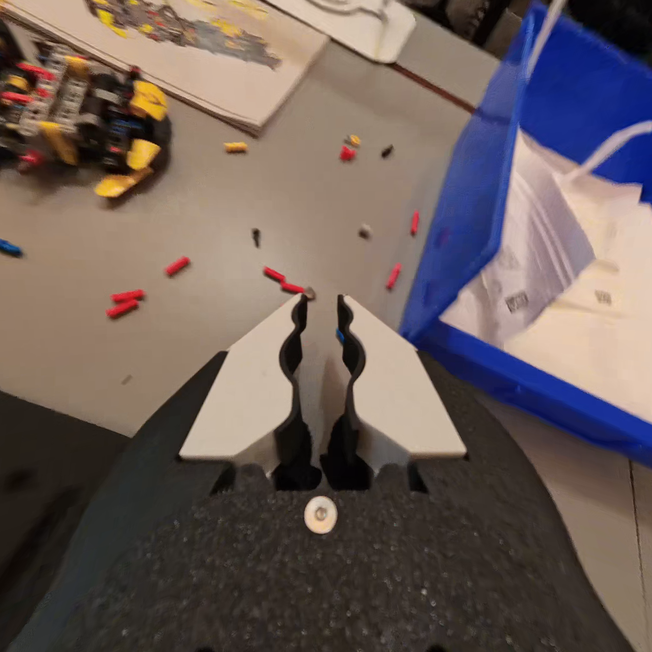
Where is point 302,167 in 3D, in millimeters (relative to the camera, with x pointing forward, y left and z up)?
(232, 20, 135)

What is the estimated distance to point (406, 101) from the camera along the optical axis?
0.307m

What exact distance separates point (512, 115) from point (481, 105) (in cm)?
14.3

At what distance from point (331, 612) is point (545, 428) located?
0.735 feet

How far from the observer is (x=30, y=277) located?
0.151m

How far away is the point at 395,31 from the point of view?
35.3cm

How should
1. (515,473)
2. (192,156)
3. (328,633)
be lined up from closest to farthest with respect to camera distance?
(328,633) → (515,473) → (192,156)

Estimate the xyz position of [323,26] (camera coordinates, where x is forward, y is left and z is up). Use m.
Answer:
(0.316, 0.003, 0.346)

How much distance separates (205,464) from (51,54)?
283mm

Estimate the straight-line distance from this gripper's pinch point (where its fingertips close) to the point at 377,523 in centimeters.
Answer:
11.6

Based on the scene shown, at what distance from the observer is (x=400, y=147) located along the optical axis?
0.276 metres

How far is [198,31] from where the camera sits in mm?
259

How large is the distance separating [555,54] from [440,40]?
0.234 metres

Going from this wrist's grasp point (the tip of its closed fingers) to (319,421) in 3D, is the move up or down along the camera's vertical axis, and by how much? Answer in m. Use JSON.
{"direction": "down", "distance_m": 0.071}

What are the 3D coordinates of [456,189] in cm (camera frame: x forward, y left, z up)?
(20.0, -9.6, 10.0)

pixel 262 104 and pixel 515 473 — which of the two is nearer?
pixel 515 473

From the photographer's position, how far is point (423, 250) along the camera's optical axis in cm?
23.1

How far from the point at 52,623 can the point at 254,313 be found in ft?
0.474

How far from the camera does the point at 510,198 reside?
187mm

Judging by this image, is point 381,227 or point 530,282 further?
point 381,227

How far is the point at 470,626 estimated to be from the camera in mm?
38

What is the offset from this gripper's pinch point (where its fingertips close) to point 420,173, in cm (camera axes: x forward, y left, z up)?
(11.6, -9.4, 13.4)

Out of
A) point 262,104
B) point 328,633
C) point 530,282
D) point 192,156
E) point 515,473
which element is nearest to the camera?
point 328,633

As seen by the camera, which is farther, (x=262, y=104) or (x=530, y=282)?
(x=262, y=104)

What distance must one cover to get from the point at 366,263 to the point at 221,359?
0.494 feet

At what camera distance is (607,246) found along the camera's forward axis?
22.3 centimetres

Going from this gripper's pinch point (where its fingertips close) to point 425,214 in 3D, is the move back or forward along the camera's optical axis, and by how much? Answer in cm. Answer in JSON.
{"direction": "forward", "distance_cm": 9.7}
